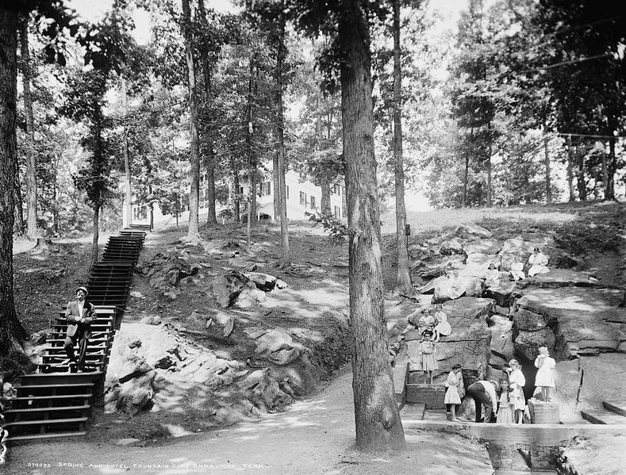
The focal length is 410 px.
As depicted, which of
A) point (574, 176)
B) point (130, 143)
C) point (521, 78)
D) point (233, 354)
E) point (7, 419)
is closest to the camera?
point (521, 78)

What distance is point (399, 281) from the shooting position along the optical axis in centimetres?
1897

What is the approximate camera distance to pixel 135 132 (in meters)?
27.0

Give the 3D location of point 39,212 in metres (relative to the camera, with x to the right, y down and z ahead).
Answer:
(-26.16, -2.43, 38.72)

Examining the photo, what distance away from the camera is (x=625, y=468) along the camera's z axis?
5723 mm

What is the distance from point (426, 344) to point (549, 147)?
28.6 feet

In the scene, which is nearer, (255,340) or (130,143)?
(255,340)

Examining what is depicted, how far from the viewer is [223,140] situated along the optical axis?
2614cm

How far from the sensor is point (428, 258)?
71.5 ft

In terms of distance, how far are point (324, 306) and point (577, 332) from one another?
909cm

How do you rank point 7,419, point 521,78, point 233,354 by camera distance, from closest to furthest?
point 521,78
point 7,419
point 233,354

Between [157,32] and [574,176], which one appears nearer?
[574,176]

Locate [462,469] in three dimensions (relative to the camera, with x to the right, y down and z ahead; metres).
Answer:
(2.25, 3.48, 6.07)

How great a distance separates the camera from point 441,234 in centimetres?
2444

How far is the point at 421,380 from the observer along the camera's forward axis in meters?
11.3

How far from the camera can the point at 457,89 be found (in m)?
5.37

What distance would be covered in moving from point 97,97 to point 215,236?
10.6m

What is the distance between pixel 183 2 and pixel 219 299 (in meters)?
16.6

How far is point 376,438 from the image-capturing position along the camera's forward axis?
6.60m

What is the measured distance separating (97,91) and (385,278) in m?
15.4

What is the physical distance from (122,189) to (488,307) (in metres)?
28.8

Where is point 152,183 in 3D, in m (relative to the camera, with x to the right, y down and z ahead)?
(-13.57, -4.57, 34.31)

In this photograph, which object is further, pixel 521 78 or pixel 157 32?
pixel 157 32
